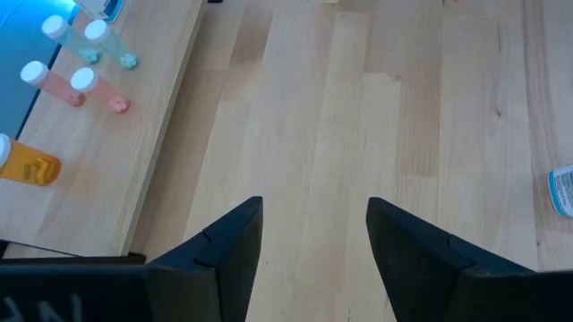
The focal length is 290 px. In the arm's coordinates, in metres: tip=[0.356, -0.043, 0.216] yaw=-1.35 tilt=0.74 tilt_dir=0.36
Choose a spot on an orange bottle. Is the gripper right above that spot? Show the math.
Orange bottle: at (30, 166)
Spot straight below the gripper: (325, 257)
Error right in the picture ≈ -0.322 m
Error up in the picture ≈ 0.094 m
Picture right, in the arm's axes = (cos(yaw), sin(yaw)) = (cos(-1.35), sin(-1.35)) = (0.219, -0.976)
Picture up, in the arm's axes = (-sin(yaw), cos(yaw)) = (0.976, 0.219)
Move = error right × picture right + error up × picture up = -0.322 × (0.219, -0.976) + 0.094 × (0.976, 0.219) = (0.021, 0.335) m
Target = tip + move = (0.356, -0.043) + (0.021, 0.335) = (0.377, 0.292) m
Distance to move = √(0.021² + 0.335²) = 0.336 m
Lined up (within 0.02 m)? 0.336 ≥ 0.02, so no
